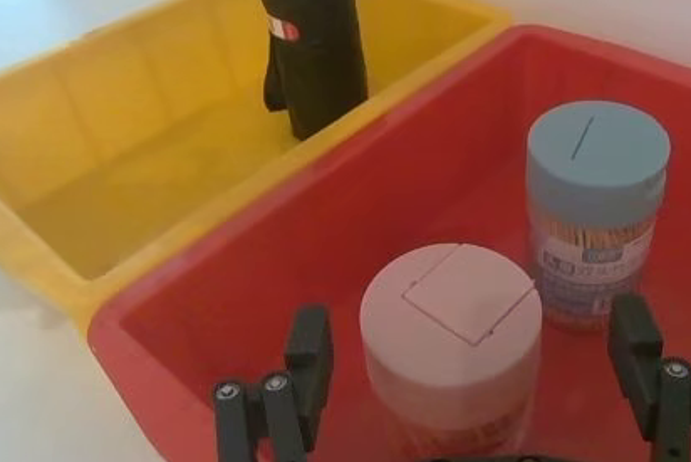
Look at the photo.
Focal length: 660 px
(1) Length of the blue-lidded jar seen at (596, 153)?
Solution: 82mm
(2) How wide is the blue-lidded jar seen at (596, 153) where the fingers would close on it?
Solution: 44mm
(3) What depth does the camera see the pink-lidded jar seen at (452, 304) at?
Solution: 176mm
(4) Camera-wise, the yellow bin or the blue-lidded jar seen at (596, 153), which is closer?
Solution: the blue-lidded jar
